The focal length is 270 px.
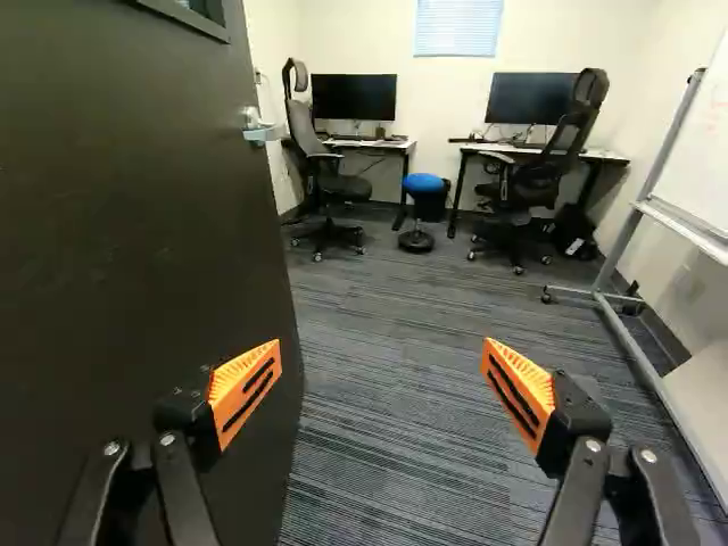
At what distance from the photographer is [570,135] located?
1654mm

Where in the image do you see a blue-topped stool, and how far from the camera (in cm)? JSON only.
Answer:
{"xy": [423, 184], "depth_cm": 200.8}

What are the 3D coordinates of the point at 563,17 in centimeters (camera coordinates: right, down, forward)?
(149.8, -211.7, 206.3)

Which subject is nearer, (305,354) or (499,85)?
(305,354)

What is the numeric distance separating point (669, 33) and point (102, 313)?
3.21 m

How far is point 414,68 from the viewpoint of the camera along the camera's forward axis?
8.140 feet

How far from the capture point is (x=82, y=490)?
83mm

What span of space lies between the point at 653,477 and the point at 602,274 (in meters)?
1.99

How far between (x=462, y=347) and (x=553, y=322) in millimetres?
629

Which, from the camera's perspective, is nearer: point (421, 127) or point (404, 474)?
point (404, 474)

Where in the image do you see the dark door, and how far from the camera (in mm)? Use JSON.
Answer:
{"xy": [148, 263], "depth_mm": 340}

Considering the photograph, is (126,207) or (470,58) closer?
(126,207)

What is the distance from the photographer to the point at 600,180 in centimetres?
237.9

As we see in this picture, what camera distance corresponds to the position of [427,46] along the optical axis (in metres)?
2.38

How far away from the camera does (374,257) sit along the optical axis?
224.2 cm

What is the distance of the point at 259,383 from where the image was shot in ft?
0.54

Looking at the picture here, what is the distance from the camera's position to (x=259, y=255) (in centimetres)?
70.4

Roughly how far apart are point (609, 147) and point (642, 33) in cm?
82.3

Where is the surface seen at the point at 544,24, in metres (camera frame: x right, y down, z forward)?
(1.368, -2.098, 2.113)
